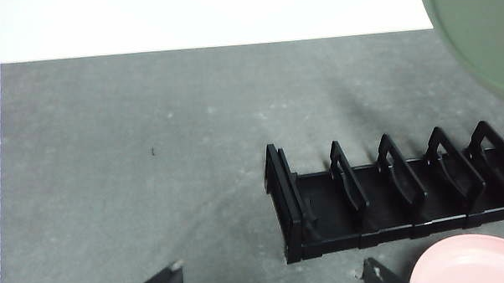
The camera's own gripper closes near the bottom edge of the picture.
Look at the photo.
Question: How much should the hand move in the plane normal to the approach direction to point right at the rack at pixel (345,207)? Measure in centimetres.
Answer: Shift 8.9 cm to the right and 13.0 cm down.

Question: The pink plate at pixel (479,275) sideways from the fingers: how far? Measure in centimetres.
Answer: Something like 22.9 cm to the right.

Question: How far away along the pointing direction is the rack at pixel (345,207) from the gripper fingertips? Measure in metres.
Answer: Roughly 0.335 m.

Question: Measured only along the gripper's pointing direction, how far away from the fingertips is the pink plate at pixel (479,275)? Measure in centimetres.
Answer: 25.9 cm forward.

